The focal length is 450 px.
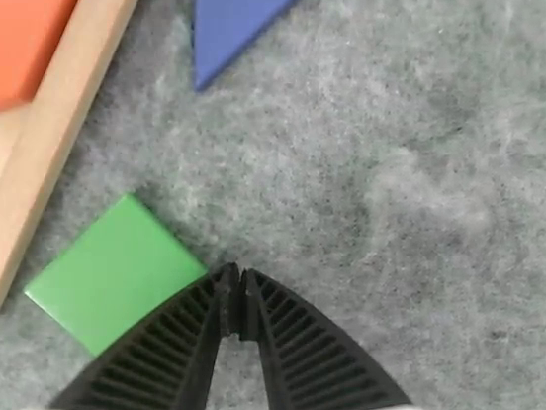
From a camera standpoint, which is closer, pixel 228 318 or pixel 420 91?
pixel 228 318

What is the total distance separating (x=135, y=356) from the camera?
0.092 metres

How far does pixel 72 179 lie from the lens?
11.9 centimetres

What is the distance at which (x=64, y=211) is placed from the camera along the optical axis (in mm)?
120

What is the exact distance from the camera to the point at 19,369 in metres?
0.121

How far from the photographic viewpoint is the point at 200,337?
0.097 metres

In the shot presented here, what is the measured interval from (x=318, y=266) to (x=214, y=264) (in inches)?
1.18

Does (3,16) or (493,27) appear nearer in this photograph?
(3,16)

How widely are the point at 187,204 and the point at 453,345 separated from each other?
0.293 feet

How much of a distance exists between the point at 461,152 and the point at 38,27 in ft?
0.387

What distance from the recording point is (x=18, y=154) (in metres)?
0.108

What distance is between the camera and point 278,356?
0.305 feet

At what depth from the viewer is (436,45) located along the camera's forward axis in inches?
5.15

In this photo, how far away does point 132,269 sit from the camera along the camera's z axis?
0.365 feet

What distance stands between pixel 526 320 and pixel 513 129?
5.8 centimetres

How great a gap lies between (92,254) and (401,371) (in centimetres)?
9.4

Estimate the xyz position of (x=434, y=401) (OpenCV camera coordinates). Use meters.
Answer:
(0.049, 0.059, 0.138)

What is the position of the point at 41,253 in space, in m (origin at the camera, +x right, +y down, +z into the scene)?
(-0.062, 0.013, 0.120)

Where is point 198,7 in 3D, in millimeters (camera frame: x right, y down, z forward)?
(-19, -50, 113)

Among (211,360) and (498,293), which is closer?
(211,360)

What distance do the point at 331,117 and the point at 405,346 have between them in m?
0.071
